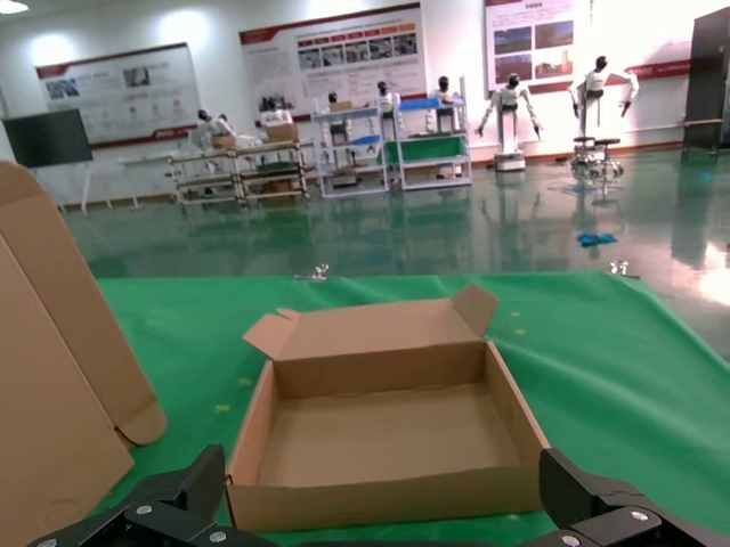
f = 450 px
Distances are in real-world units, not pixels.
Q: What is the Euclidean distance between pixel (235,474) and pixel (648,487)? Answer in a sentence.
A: My estimate is 31.7 cm.
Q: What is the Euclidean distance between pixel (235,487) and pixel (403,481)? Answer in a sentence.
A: My estimate is 11.7 cm.
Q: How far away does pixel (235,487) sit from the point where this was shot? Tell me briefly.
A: Around 30.8 cm.
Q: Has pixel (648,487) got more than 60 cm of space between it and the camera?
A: nope
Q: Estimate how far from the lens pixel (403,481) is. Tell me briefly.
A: Approximately 31.1 cm.
